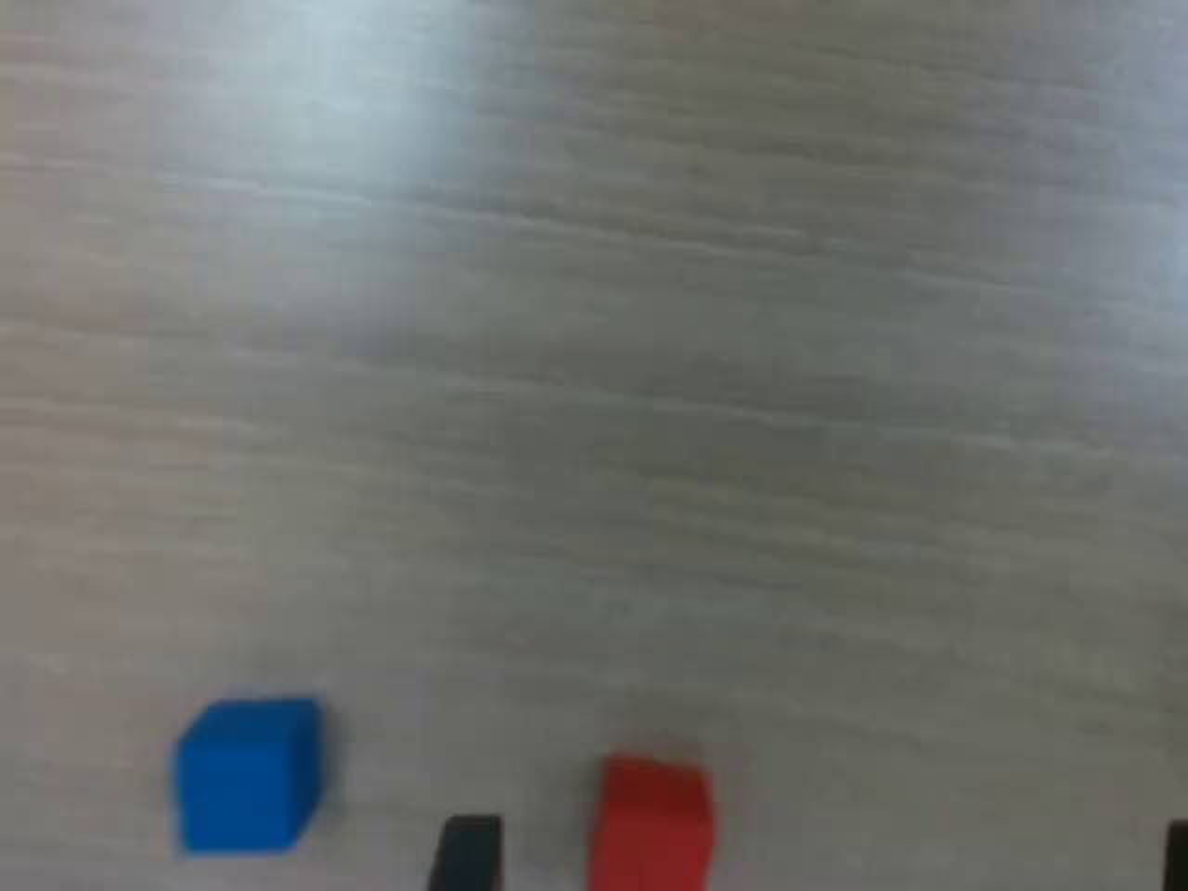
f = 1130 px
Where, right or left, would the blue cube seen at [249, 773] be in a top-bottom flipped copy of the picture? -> left
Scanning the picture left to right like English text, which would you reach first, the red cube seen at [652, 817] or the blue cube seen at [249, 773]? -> the blue cube
